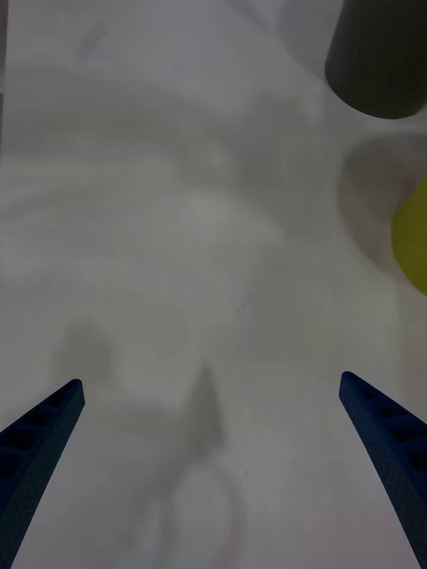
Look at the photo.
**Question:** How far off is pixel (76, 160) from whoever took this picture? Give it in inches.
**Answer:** Around 15.4 inches.

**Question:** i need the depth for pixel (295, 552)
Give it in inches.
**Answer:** Around 10.9 inches.

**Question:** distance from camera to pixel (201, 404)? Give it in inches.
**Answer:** Around 12.1 inches.

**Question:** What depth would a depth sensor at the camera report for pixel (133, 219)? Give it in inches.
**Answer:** Around 14.7 inches.

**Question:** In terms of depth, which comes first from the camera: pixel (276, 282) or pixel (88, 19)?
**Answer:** Pixel (276, 282).

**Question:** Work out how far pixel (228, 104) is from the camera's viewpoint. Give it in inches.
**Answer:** Around 18.3 inches.

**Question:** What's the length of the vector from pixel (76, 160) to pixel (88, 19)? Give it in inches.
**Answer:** Around 10.6 inches.

